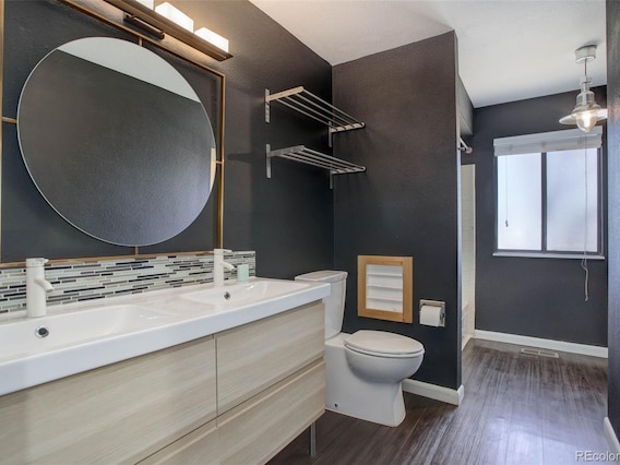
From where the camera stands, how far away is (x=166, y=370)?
94 cm

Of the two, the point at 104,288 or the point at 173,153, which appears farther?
the point at 173,153

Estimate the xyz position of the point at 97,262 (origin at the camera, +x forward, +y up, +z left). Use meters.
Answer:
(1.22, -0.11, 0.77)

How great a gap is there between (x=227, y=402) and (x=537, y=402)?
7.23 feet

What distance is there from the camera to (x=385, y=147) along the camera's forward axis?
261 centimetres

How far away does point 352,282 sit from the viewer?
2.74 metres

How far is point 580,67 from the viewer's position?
2864 mm

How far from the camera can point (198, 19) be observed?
5.39ft

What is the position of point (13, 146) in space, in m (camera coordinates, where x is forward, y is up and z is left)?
(1.03, 0.26, 0.91)

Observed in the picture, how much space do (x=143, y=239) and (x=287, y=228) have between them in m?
1.02

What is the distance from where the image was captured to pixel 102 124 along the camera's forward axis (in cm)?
127

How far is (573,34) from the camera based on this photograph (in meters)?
2.40

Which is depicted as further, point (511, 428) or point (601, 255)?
point (601, 255)

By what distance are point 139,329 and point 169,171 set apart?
33.5 inches

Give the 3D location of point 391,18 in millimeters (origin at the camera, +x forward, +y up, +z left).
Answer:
(2192, 1344, -506)

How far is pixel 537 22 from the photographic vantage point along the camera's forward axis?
225 centimetres

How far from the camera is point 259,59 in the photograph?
204cm

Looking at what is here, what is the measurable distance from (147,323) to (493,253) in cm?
360

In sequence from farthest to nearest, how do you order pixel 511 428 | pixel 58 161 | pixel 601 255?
pixel 601 255 > pixel 511 428 > pixel 58 161

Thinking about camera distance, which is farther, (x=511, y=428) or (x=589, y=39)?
(x=589, y=39)

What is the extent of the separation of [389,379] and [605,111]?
260cm

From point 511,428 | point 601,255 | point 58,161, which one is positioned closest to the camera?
point 58,161

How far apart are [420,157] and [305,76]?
1003 millimetres
